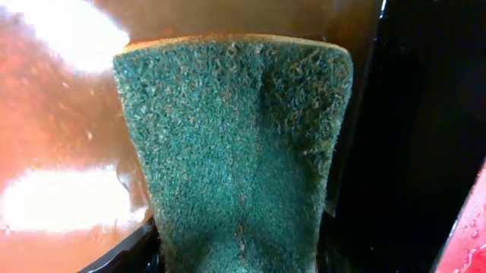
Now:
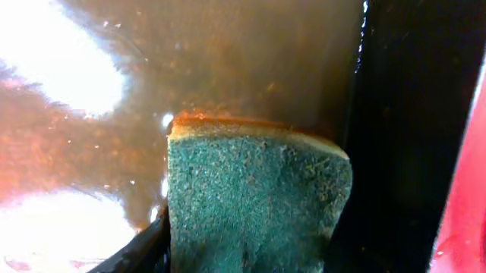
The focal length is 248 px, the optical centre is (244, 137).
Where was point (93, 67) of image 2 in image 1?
out of view
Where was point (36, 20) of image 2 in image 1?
out of view
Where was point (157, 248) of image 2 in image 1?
on the gripper
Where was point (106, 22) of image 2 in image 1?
out of view
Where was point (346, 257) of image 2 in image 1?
on the gripper
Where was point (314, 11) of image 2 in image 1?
out of view
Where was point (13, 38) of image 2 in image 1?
out of view
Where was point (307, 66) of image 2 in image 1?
out of view
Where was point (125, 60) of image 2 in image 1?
out of view
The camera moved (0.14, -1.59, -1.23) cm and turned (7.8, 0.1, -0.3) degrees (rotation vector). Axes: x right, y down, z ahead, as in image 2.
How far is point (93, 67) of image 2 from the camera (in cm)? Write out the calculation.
Match in image 1: out of view, so can't triangulate
Depth ≈ 7.9 cm
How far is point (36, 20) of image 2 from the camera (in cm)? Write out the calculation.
Match in image 1: out of view, so can't triangulate
Depth ≈ 7.4 cm
